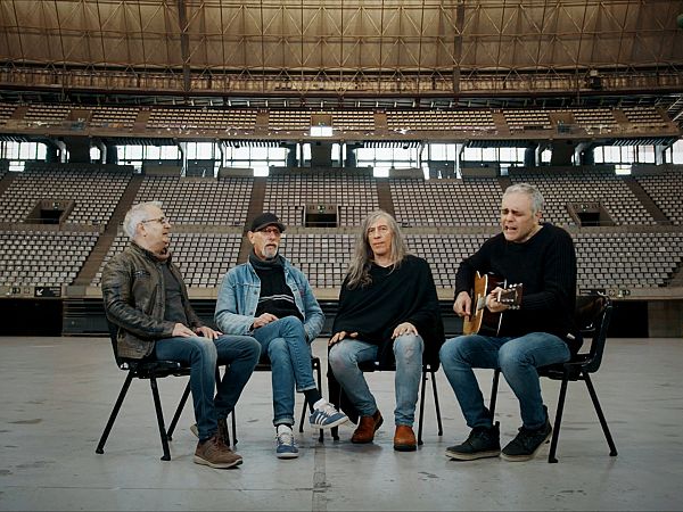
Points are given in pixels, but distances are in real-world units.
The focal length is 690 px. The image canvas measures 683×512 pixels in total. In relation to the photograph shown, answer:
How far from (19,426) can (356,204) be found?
24414 millimetres

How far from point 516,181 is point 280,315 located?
27.6 metres

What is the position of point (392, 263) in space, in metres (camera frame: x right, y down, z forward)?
(0.33, 0.05, 4.48)

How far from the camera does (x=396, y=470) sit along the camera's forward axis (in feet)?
11.0

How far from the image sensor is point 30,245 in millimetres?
25057

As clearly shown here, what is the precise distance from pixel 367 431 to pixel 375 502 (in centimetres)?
139

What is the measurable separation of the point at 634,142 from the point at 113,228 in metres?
22.3

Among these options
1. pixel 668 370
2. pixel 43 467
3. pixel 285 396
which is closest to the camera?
pixel 43 467

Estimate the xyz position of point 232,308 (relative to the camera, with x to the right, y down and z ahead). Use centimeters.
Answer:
(-70, 34, 444)

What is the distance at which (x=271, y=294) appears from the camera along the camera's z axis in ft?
15.0

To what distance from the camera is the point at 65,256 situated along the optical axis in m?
24.5

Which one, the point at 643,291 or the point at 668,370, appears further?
the point at 643,291

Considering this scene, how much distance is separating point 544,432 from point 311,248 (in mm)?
21763

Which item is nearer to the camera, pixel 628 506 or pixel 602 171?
pixel 628 506

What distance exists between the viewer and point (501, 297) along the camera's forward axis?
374 cm

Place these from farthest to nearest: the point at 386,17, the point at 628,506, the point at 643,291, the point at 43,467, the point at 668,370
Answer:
the point at 386,17 > the point at 643,291 > the point at 668,370 > the point at 43,467 > the point at 628,506

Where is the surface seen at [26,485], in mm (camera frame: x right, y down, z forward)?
(-1354, 987, 2968)

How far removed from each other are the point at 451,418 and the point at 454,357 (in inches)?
55.0

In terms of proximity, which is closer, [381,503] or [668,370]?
[381,503]

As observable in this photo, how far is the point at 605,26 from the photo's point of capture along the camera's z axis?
29.7 metres

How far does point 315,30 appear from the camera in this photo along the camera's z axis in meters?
30.0

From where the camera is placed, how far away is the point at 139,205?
4303mm

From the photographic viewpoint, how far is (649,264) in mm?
24196
